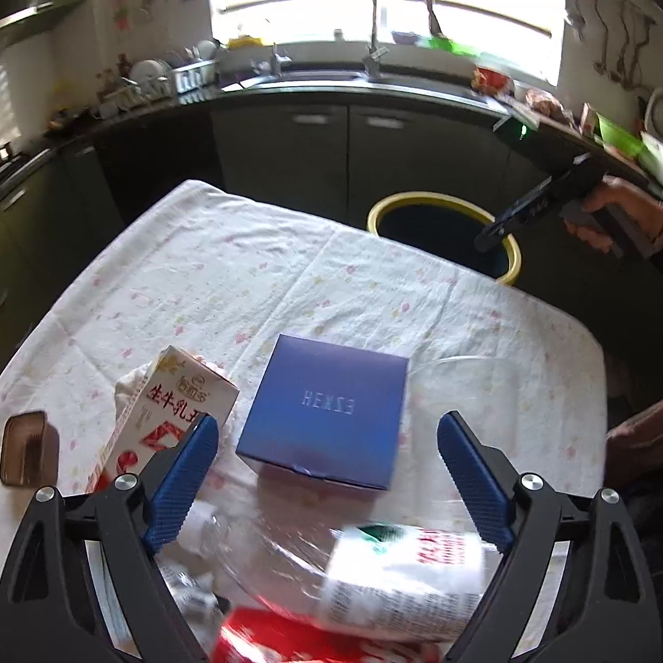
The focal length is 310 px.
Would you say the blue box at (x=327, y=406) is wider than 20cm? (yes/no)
no
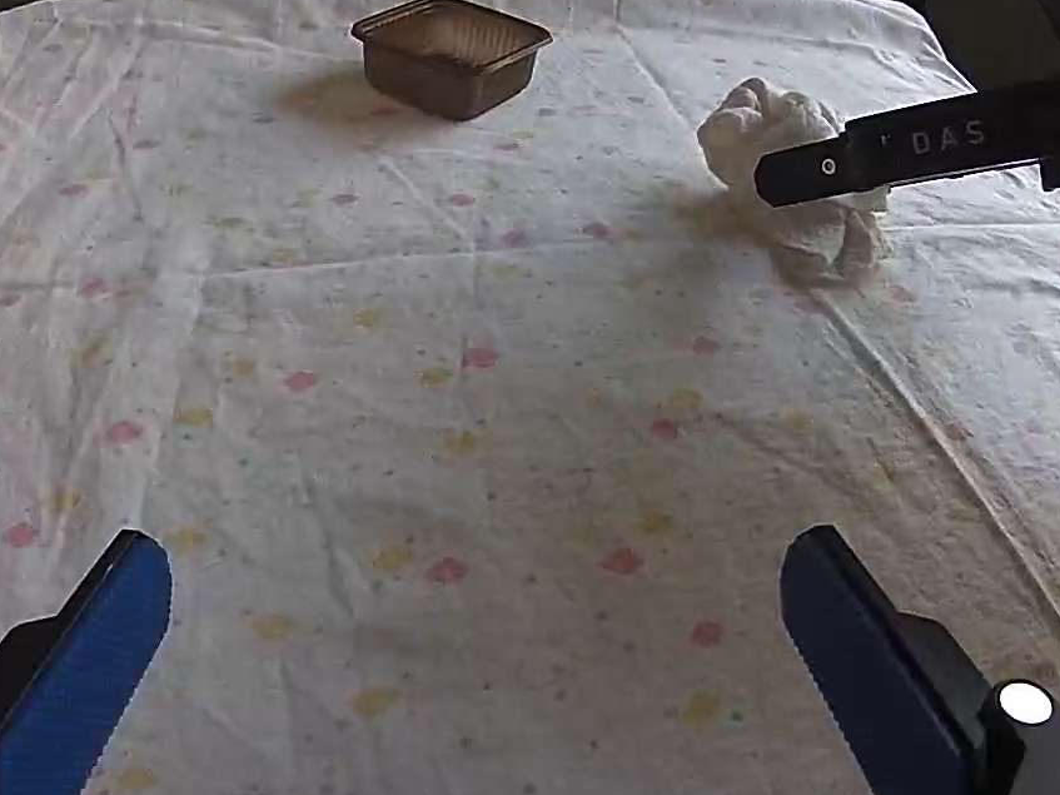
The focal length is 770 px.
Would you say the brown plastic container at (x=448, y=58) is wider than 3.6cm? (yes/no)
yes
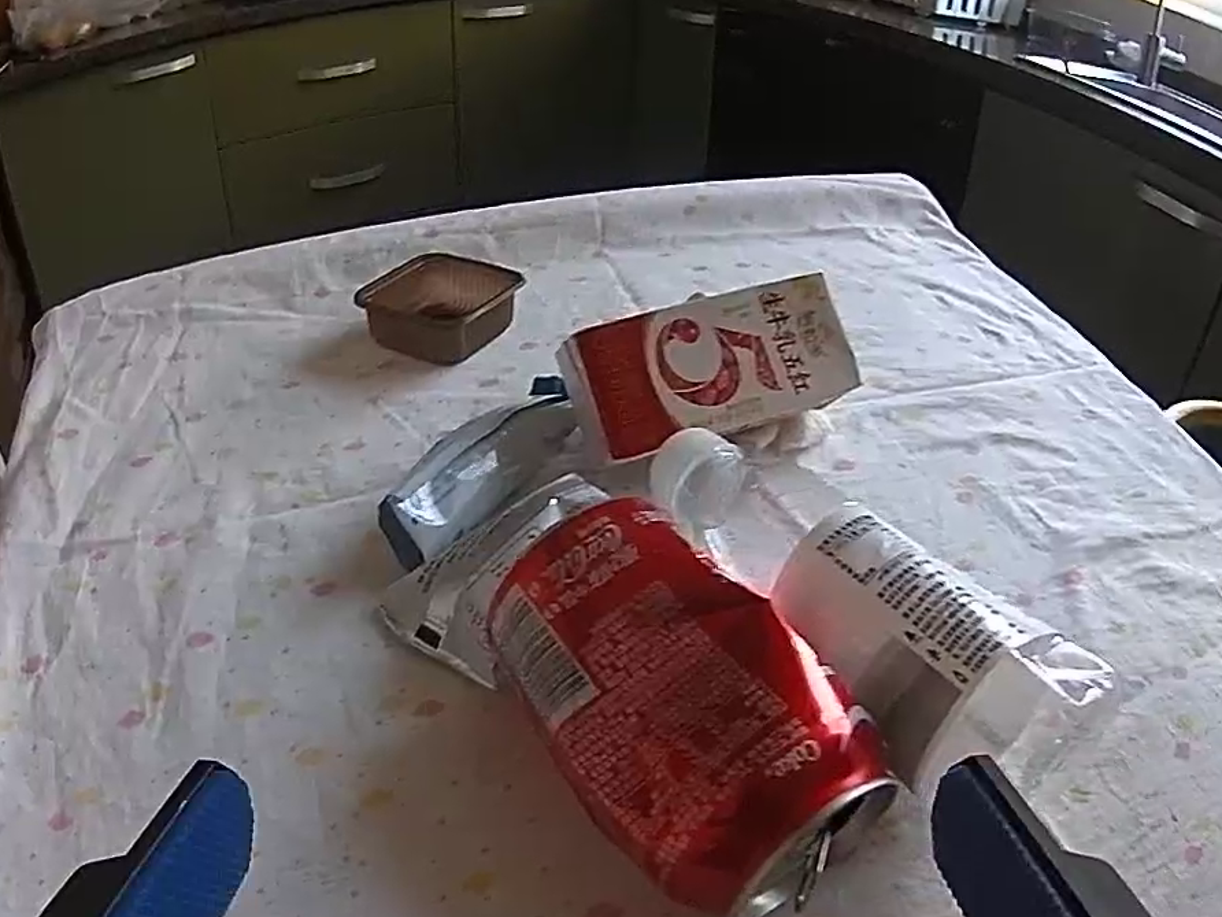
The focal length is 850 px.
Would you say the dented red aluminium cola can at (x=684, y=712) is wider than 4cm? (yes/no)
yes
